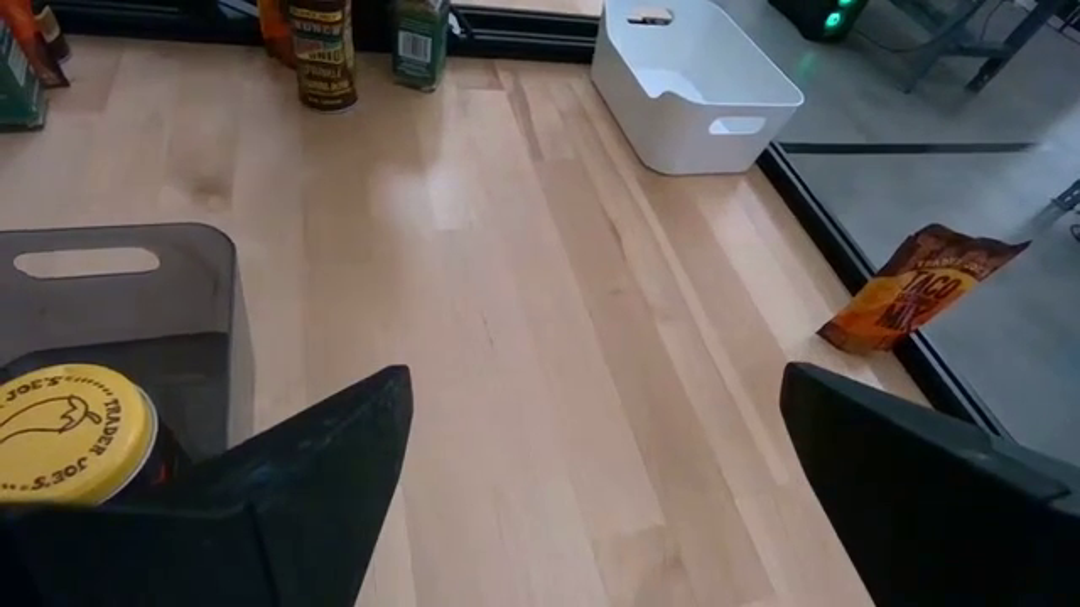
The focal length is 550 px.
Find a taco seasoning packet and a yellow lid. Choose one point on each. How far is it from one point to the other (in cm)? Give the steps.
Taco seasoning packet: pixel (942, 260), depth ≈ 35.0 cm
Yellow lid: pixel (76, 412), depth ≈ 17.2 cm
Gap in the image plane ≈ 41.2 cm
Depth gap = 35.0 - 17.2 = 17.8 cm
Straight-line distance = sqrt(gap in the image plane^2 + depth gap^2) = sqrt(41.2^2 + 17.8^2) = 44.9 cm
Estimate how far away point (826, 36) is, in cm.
323.7
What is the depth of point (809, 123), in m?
2.512
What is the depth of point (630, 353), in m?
0.378
